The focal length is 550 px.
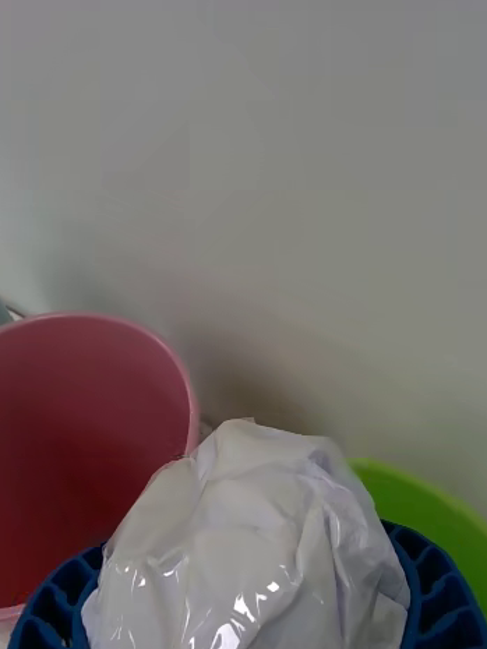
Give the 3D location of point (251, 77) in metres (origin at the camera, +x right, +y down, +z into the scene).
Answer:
(0.004, -0.110, 0.256)

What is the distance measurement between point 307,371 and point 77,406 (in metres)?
0.16

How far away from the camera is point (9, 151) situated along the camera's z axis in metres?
0.43

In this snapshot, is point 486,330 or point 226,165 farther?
point 226,165

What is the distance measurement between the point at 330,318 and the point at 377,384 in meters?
0.05

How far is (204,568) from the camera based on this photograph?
0.288ft

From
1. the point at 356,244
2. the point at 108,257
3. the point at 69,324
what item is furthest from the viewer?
the point at 108,257

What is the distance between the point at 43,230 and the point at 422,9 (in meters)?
0.36

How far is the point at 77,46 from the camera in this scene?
311mm

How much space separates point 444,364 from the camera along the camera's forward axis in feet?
0.96

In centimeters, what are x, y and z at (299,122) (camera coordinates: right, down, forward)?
(2.5, -9.1, 25.5)

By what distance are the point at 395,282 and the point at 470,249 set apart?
45mm

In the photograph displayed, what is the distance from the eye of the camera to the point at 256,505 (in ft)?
0.31

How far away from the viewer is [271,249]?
0.32 m

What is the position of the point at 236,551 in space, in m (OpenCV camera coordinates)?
(-0.001, 0.038, 0.089)

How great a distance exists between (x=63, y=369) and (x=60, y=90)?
0.17 meters

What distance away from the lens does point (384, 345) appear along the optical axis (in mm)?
311

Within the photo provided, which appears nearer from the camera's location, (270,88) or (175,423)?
(270,88)

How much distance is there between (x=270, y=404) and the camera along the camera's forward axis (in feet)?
1.41

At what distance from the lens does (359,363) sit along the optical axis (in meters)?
0.33

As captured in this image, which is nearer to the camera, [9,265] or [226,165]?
[226,165]

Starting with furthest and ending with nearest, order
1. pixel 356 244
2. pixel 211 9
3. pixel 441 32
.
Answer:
1. pixel 356 244
2. pixel 211 9
3. pixel 441 32

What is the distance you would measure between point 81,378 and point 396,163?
0.738ft
